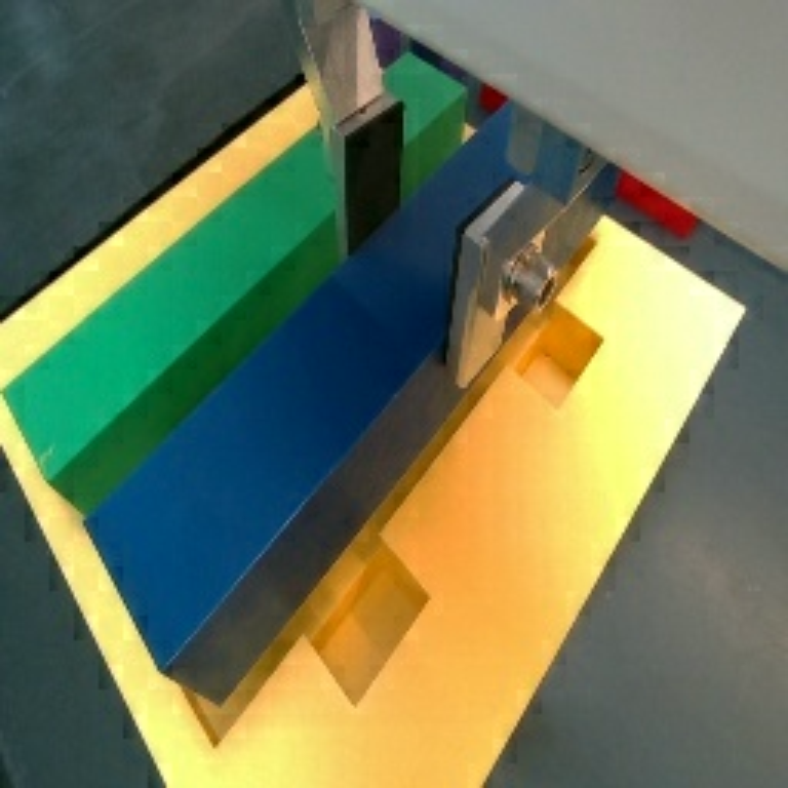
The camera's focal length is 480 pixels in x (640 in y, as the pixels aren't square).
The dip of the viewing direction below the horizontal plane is 56°.
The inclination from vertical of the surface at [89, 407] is 89°.
